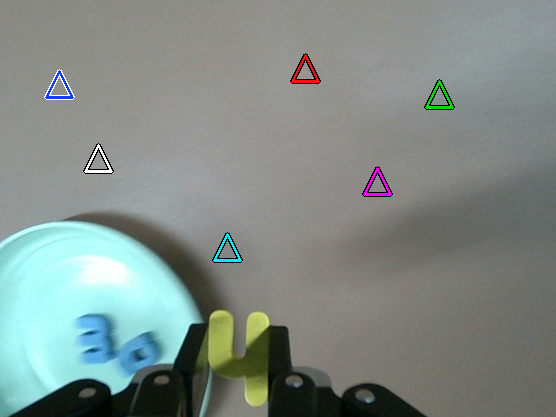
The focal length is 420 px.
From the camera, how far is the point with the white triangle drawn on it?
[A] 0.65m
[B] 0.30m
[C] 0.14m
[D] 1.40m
B
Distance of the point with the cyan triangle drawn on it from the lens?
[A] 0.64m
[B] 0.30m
B
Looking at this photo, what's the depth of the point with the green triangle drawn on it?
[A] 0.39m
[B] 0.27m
B
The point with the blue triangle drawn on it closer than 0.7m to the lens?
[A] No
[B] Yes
B
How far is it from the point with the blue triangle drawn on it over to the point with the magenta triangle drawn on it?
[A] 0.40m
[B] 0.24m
B
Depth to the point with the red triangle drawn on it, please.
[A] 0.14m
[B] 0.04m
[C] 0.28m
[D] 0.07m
C
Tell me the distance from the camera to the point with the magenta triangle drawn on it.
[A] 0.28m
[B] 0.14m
A
